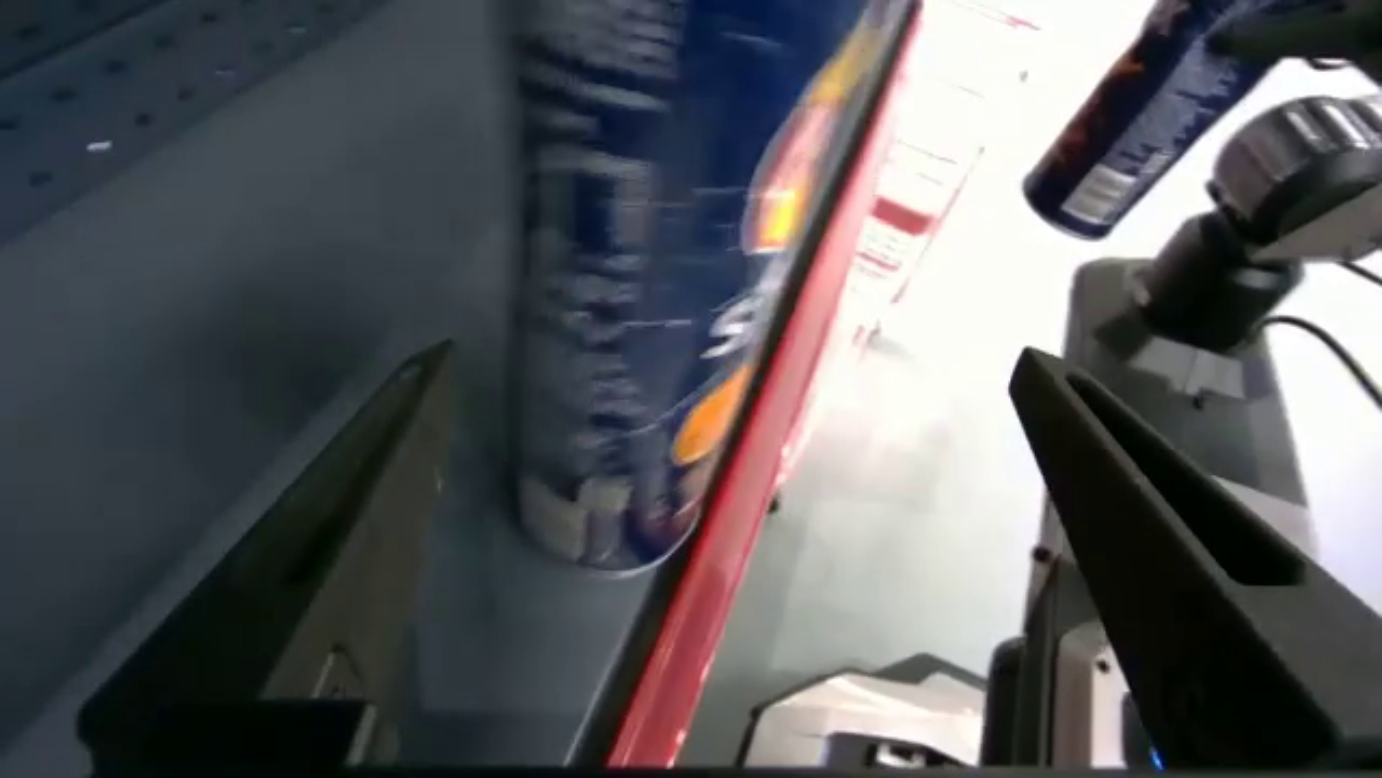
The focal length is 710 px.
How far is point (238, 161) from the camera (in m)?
0.33
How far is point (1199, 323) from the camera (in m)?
0.50
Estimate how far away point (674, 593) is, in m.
0.24
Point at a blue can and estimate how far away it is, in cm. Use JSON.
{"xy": [1173, 85], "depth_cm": 37.4}
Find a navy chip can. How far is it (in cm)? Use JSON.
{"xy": [687, 94], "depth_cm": 12.0}
